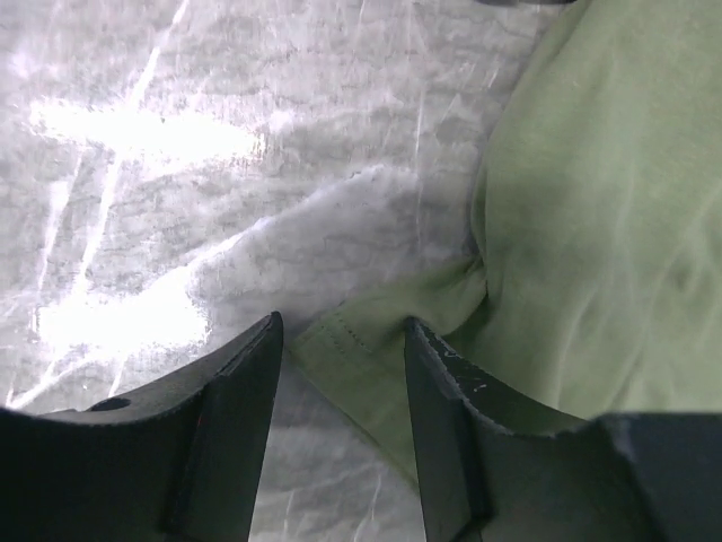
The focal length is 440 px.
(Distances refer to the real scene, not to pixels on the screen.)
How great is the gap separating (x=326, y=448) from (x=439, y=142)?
0.387ft

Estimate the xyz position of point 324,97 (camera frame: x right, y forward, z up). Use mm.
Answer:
(-11, 143, 57)

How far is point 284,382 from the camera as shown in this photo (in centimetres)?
15.7

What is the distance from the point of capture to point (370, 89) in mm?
145

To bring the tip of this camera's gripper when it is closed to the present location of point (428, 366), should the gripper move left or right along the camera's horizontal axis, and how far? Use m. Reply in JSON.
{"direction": "right", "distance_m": 0.021}

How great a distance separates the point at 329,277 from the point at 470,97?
0.257 ft

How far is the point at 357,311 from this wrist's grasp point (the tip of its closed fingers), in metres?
0.009

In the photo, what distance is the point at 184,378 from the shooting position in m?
0.089

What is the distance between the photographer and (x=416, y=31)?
144 millimetres

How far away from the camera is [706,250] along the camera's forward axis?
16.9 centimetres

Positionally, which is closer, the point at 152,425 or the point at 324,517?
the point at 152,425

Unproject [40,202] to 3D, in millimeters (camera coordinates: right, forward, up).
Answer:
(-98, 134, 22)

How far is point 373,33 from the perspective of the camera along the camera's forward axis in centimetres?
14.2

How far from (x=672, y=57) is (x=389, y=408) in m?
0.158

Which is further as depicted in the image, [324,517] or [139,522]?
[324,517]

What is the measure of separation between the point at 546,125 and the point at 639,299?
7.8 cm

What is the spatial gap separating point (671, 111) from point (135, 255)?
191 mm

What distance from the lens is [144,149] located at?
137 mm

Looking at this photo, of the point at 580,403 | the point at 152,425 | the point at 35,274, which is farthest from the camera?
the point at 580,403

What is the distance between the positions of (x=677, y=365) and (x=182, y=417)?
0.193 m

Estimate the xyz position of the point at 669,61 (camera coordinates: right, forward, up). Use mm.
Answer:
(107, 150, 73)

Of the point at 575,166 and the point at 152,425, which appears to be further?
the point at 575,166

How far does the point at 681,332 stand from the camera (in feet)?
0.578

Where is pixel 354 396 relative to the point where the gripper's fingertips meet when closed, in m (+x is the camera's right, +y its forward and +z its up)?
(0.004, 0.012, -0.027)

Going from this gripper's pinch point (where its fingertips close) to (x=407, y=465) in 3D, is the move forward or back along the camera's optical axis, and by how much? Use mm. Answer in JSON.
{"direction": "forward", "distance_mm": 20}

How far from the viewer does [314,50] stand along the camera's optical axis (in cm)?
14.0

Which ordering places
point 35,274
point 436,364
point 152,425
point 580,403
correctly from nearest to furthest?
point 152,425
point 436,364
point 35,274
point 580,403
